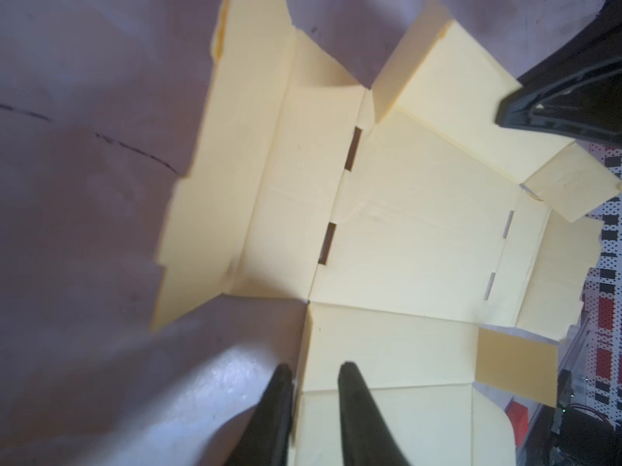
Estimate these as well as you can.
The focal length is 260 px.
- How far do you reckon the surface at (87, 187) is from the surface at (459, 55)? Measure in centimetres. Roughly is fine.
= 15
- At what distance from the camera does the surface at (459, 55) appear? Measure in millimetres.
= 113
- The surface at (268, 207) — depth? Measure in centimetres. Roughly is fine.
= 11
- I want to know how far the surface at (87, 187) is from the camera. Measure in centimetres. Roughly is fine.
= 8
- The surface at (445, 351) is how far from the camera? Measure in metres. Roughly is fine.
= 0.17
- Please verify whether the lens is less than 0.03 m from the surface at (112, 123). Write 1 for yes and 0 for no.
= 0
